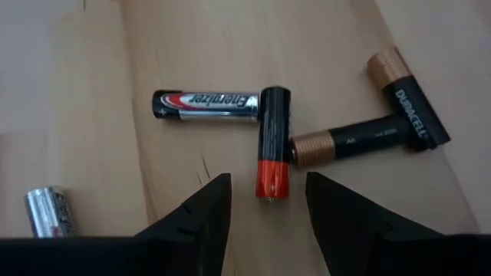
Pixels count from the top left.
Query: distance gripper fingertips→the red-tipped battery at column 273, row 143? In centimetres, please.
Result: 1.8 cm.
